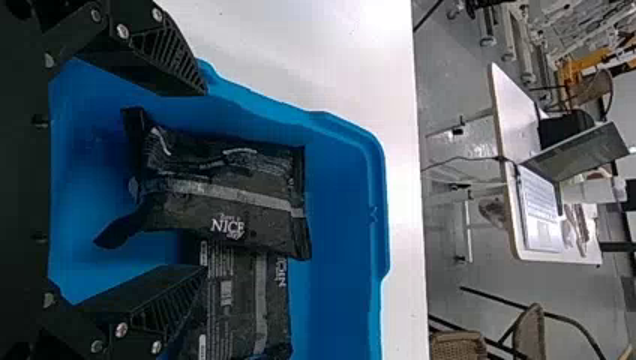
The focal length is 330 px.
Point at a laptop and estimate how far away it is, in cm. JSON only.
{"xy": [594, 146], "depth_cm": 91.1}
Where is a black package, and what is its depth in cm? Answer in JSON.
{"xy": [218, 186], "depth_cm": 20.2}
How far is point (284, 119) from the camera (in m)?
0.23
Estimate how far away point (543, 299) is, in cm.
311.9
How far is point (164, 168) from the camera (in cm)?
18.8
